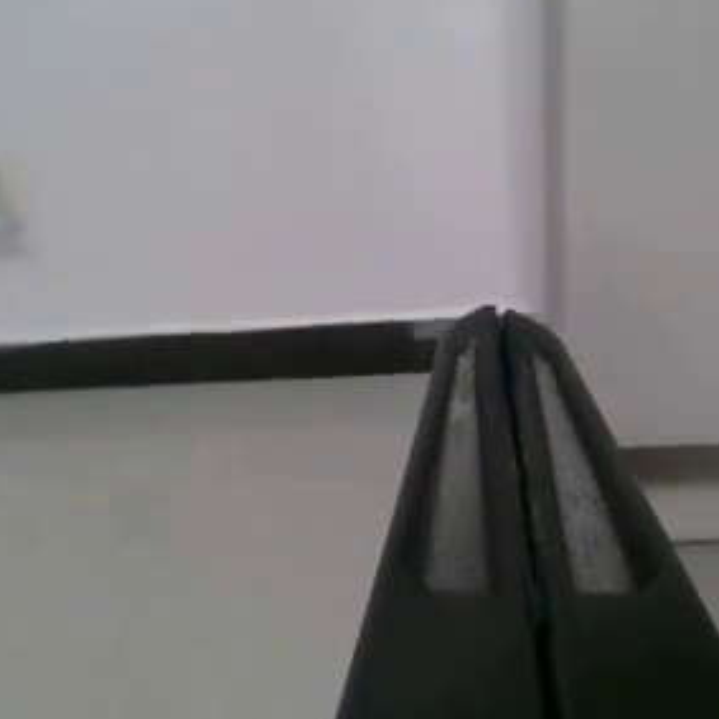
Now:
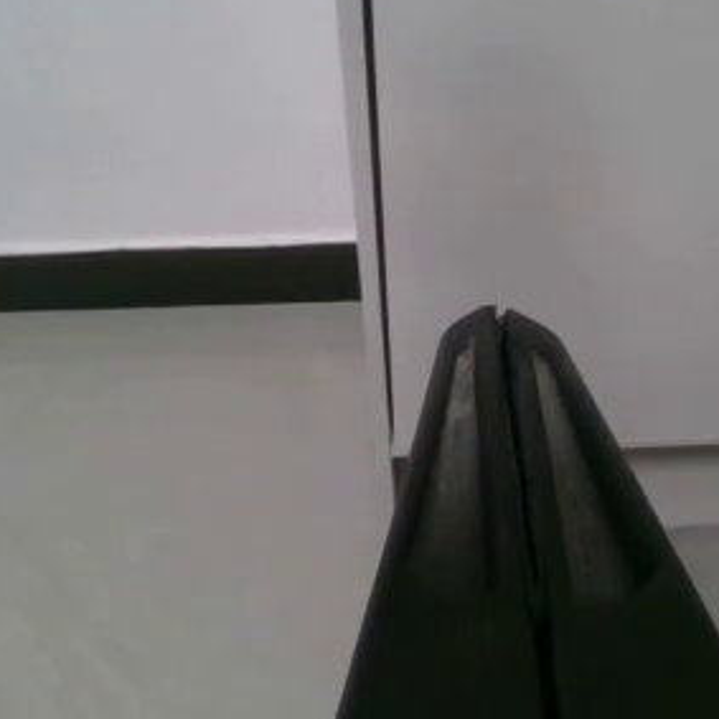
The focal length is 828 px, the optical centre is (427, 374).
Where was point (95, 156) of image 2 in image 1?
[312, 247]
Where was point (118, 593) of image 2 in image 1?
[328, 584]
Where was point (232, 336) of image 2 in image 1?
[410, 392]
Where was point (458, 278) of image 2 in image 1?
[614, 279]
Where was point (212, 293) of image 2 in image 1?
[393, 359]
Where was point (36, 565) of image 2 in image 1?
[262, 563]
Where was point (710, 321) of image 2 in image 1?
out of view
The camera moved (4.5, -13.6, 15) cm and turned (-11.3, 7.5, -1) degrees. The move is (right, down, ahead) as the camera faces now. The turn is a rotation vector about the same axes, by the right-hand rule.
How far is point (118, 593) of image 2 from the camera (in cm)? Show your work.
Match in image 1: (328, 584)
Lens distortion: small
Corrected for the turn = (328, 584) rotated by (11.3, -7.5, 1) degrees = (218, 417)
Disparity in y = 417 - 593 = -176 px
Pixels from centre = 417 - 374 = 43 px
Depth = (focal length * move down - pixels from centre * move ahead) / disparity = (828 * (-13.6) - 43 * 15) / (-176) = (-11260.8 - 645) / (-176) = -11905.8 / (-176) = 67.6 cm
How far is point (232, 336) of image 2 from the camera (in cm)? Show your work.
Match in image 1: (410, 392)
Lens distortion: small
Corrected for the turn = (410, 392) rotated by (11.3, -7.5, 1) degrees = (300, 225)
Disparity in y = 225 - 336 = -111 px
Pixels from centre = 225 - 374 = -149 px
Depth = (focal length * move down - pixels from centre * move ahead) / disparity = (828 * (-13.6) - (-149) * 15) / (-111) = (-11260.8 - (-2235)) / (-111) = -9025.8 / (-111) = 81.3 cm
